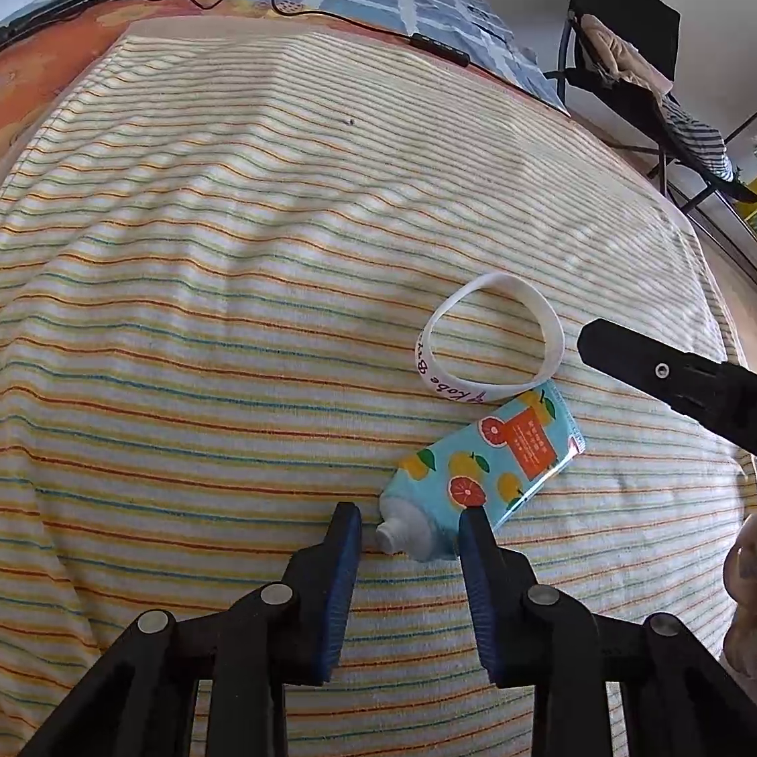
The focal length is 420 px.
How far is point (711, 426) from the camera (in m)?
0.104
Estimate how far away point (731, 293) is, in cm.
138.8
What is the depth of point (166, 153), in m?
0.133
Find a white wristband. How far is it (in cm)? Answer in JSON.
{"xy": [444, 383], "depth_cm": 14.5}
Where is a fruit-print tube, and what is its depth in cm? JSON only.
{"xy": [496, 462], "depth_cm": 14.1}
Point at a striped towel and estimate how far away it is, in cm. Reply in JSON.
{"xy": [194, 292], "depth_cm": 12.1}
